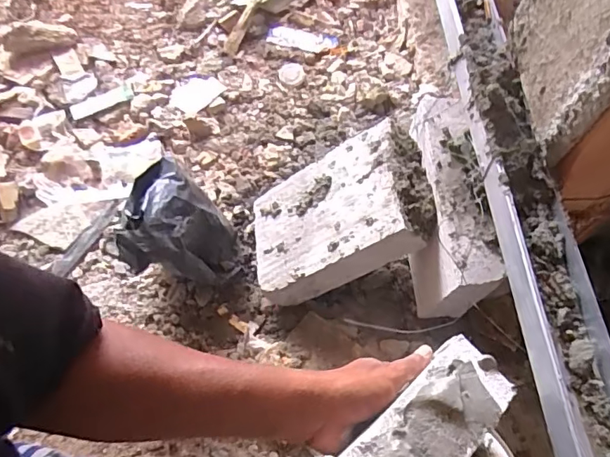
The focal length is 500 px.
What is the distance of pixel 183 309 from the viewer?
845mm

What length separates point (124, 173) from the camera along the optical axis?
95.9 centimetres

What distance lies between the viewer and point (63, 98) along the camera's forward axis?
1026 mm

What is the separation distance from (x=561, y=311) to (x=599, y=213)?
0.19 m

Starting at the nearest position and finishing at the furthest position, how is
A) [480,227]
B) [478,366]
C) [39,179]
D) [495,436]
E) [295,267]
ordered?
[478,366] → [495,436] → [480,227] → [295,267] → [39,179]

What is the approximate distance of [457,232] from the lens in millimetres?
669

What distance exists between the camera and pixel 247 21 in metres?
1.13

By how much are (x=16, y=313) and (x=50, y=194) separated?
0.68 m

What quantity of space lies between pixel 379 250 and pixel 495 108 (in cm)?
26.4

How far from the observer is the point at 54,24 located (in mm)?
1058

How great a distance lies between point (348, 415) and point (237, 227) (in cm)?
54.1

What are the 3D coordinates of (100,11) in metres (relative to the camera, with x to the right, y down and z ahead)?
(-0.444, -0.476, 1.117)

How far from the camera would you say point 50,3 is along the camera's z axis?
1092 mm

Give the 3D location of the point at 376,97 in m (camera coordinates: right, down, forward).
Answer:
(0.157, -0.287, 1.070)

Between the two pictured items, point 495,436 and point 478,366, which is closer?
point 478,366

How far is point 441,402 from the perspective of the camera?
0.43 metres

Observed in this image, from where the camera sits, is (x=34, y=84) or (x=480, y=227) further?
(x=34, y=84)

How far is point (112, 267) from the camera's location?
87.8cm

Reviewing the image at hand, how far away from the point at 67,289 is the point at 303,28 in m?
0.96

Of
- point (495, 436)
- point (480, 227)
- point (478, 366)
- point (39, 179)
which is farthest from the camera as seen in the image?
point (39, 179)

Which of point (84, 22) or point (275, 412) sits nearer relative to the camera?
point (275, 412)

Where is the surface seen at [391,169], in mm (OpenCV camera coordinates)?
(129, -88, 729)

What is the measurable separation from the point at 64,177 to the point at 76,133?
10.7 cm
